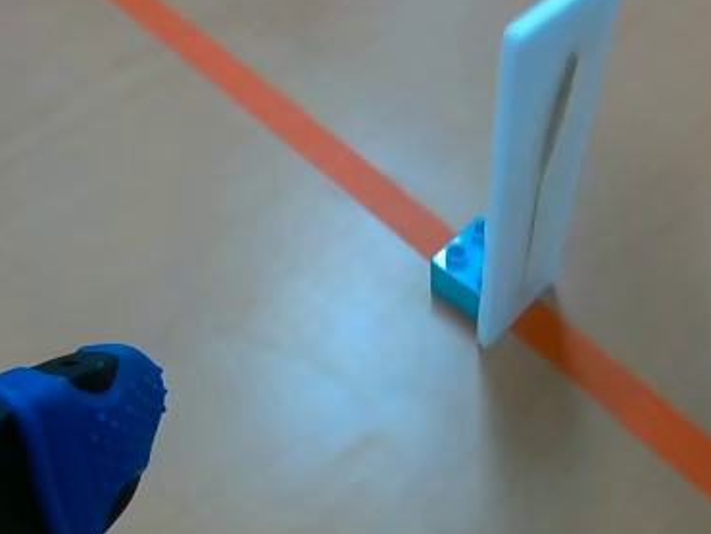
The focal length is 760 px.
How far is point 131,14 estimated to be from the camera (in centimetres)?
43.3

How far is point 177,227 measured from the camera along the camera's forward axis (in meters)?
0.347

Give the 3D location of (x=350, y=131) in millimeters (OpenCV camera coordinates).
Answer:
(-2, -64, 373)

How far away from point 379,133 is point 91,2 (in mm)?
190

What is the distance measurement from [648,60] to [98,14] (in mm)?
294

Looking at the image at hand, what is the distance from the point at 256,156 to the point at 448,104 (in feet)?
0.318

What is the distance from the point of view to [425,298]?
0.316 m

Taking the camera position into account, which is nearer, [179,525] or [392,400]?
[179,525]

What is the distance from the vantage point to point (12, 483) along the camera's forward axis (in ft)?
0.278

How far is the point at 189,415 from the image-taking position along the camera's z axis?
0.293 metres

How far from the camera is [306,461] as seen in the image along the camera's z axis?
279 millimetres

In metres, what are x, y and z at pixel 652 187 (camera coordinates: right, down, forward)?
(0.135, -0.036, 0.341)

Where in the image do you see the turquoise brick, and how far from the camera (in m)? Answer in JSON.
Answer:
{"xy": [460, 267], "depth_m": 0.300}

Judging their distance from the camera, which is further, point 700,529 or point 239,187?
point 239,187

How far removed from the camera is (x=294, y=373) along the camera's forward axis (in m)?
0.300

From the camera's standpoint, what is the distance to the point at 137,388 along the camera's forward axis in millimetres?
104

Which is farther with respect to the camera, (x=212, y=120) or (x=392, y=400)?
(x=212, y=120)

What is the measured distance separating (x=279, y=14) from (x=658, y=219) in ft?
0.751
